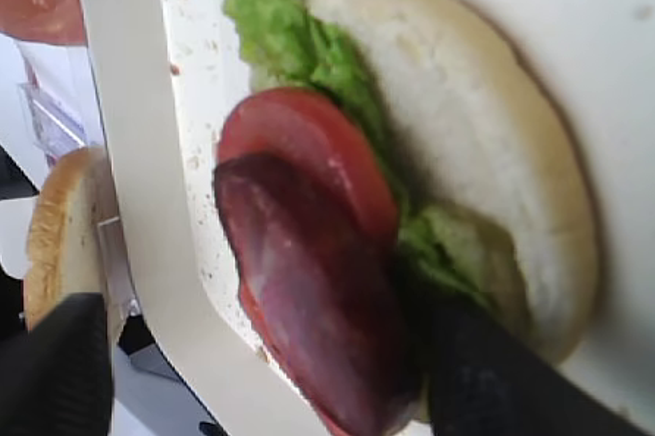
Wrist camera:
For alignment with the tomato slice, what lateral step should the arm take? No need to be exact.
6 mm right.

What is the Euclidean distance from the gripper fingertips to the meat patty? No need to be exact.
13 mm.

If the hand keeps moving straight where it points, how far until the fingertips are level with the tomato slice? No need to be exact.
20 mm.

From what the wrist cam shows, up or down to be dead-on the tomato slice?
Up.

